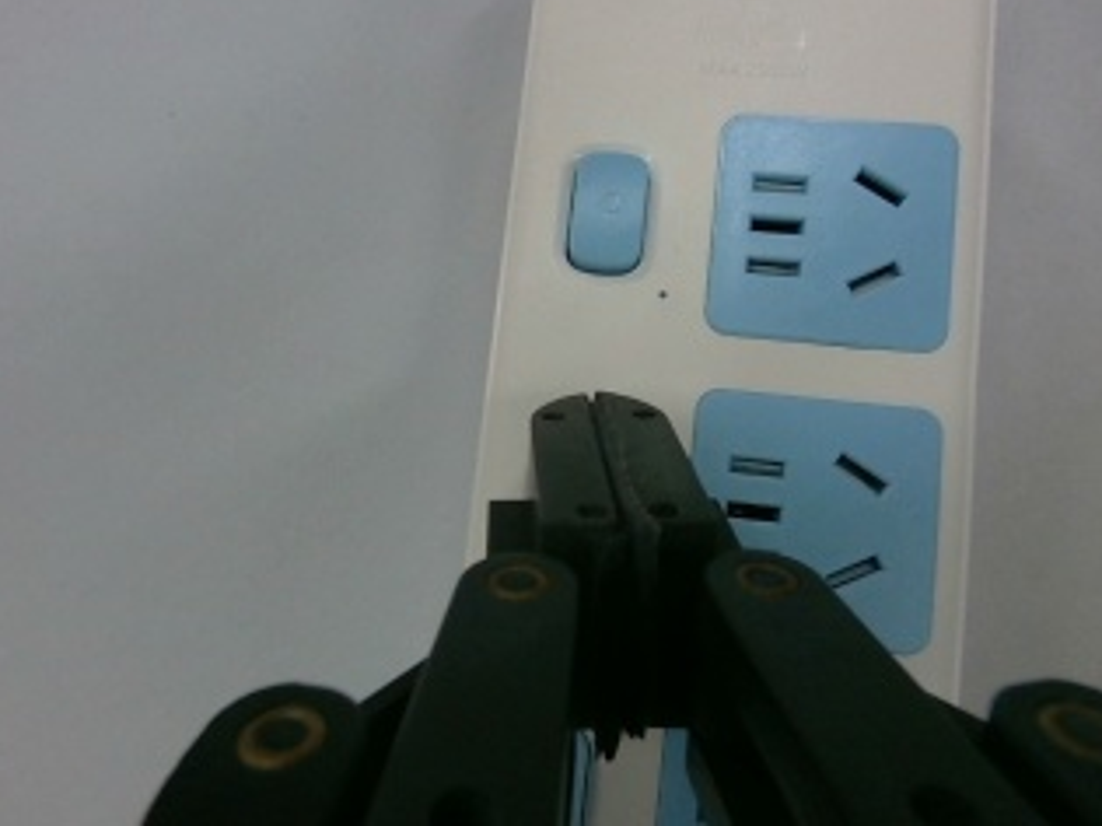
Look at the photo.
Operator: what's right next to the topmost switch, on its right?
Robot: a socket panel
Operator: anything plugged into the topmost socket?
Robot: No, the topmost socket is empty.
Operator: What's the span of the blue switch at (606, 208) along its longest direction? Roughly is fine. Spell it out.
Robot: two centimetres
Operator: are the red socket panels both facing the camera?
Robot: they face the camera, but they're blue, not red
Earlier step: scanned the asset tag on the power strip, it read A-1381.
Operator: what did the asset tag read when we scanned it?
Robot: A-1381
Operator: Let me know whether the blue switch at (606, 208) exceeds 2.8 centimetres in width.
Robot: no
